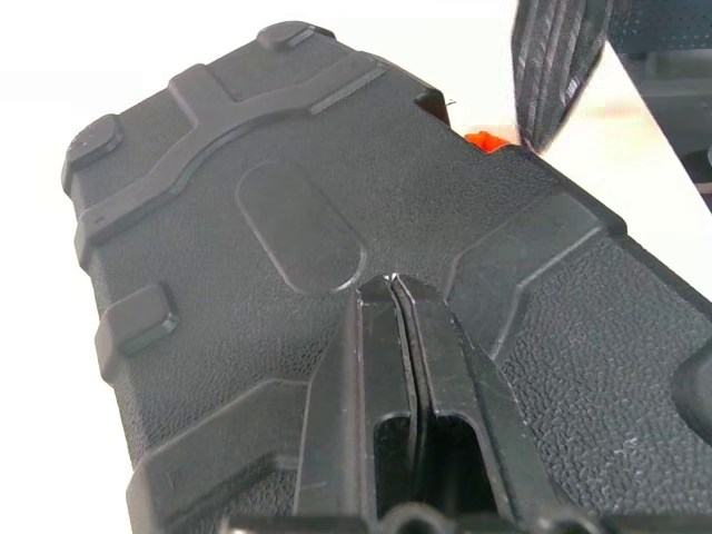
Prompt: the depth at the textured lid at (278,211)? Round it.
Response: The depth is 14 cm.

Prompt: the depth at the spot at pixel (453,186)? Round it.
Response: The depth is 13 cm.

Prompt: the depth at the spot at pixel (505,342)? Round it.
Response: The depth is 10 cm.

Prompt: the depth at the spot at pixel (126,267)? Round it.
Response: The depth is 15 cm.

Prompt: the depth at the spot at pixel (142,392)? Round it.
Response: The depth is 12 cm.

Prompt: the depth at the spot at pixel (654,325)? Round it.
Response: The depth is 9 cm.

